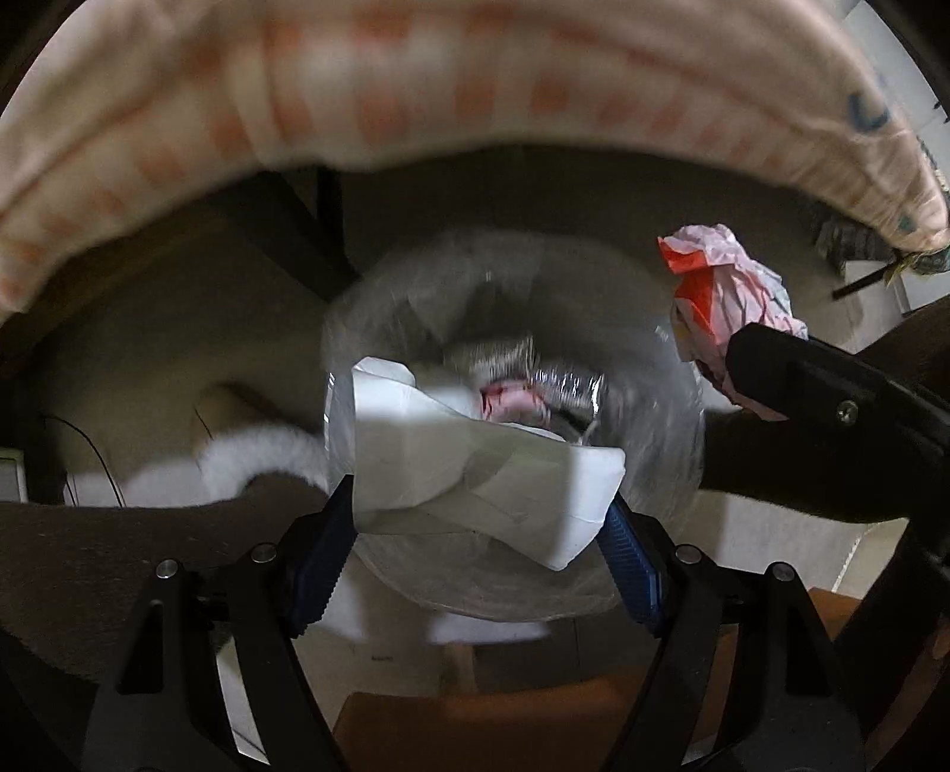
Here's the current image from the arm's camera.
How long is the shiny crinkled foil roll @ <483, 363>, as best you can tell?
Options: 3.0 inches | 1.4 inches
3.0 inches
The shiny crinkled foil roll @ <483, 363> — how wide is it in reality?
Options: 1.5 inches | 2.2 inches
1.5 inches
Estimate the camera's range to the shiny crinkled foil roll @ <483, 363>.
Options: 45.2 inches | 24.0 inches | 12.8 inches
12.8 inches
